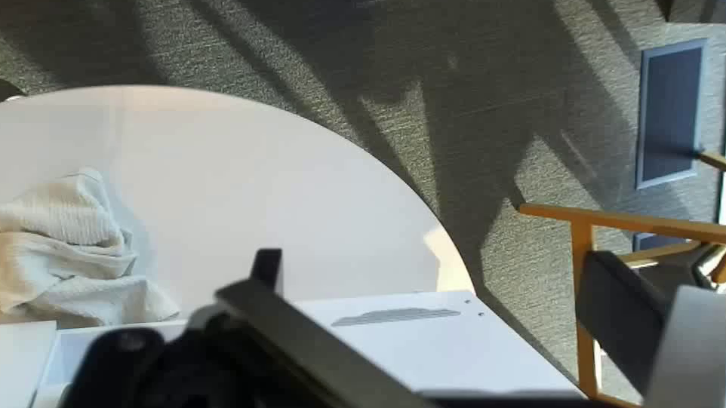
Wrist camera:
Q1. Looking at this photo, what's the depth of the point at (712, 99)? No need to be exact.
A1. Around 1.8 m

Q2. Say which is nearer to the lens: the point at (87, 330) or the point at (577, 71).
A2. The point at (87, 330)

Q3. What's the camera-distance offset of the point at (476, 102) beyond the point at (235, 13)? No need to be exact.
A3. Around 0.3 m

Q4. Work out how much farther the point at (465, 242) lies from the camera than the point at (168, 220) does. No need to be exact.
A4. Around 1.0 m

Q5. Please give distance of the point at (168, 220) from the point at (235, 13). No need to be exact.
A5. Around 0.8 m

